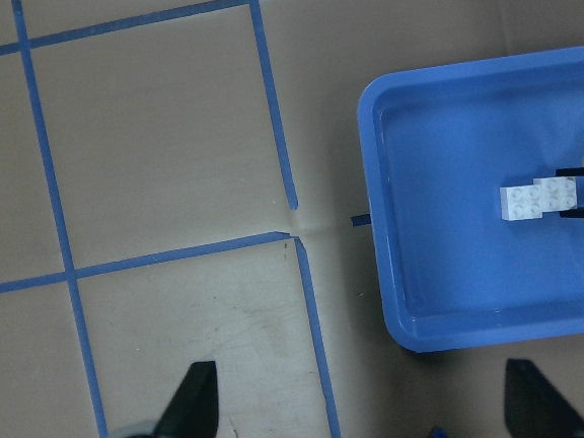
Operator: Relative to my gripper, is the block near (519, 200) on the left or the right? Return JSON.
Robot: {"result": "right"}
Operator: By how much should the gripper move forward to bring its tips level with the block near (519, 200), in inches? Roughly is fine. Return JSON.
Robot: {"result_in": 12}
